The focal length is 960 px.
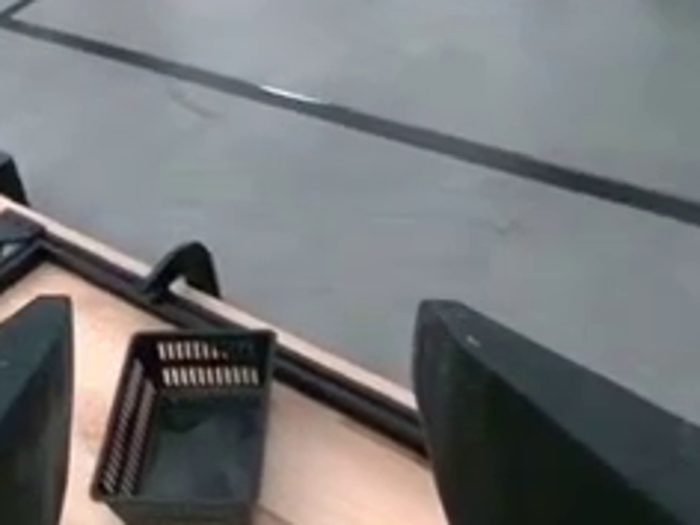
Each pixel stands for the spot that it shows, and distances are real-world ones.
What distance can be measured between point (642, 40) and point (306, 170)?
107.8cm

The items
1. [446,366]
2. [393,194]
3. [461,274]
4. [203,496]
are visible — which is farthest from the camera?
[393,194]

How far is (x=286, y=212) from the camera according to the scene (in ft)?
8.059

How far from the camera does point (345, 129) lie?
107.51 inches

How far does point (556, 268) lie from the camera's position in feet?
7.283

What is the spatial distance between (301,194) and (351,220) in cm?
18.0

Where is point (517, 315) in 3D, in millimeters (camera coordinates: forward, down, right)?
(2117, 105, 333)

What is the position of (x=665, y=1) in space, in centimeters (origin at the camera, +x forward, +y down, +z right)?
(309.4, -79.7, 93.8)

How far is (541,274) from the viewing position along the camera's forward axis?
2.208 meters

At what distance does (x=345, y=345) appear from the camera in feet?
6.829

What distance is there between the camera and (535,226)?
7.660 ft

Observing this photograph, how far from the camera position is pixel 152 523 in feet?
2.177

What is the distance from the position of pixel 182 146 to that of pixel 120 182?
21.9cm

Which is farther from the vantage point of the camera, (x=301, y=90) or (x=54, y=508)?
(x=301, y=90)

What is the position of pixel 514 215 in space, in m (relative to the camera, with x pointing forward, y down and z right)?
(2.379, -0.117, 0.373)

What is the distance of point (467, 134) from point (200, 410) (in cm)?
199.5

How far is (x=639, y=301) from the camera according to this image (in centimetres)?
212.2

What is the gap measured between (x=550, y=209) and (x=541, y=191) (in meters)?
0.070

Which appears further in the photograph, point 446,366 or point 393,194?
point 393,194

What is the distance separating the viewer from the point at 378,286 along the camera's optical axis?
2224 mm

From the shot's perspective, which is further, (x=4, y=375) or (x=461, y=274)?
(x=461, y=274)

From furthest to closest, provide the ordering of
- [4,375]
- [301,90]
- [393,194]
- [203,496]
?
[301,90] > [393,194] > [203,496] > [4,375]

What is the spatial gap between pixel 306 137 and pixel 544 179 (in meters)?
0.646
